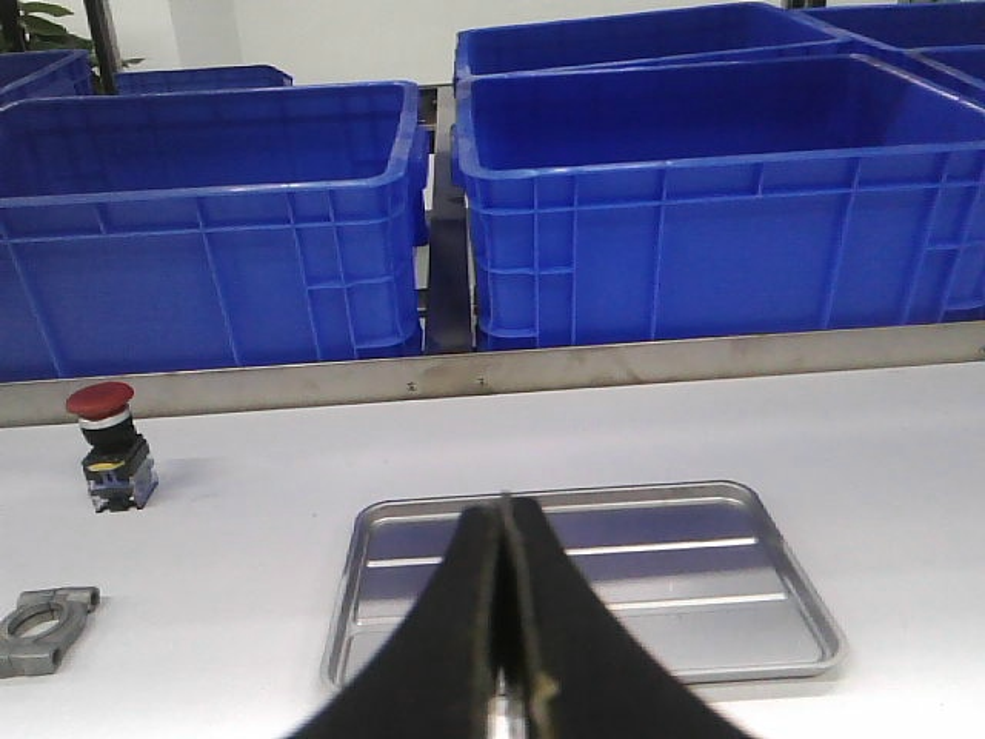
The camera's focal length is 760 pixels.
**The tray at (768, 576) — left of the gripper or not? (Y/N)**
N

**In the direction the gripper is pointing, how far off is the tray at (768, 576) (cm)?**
23.6 cm

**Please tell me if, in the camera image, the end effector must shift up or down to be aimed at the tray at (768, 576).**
down

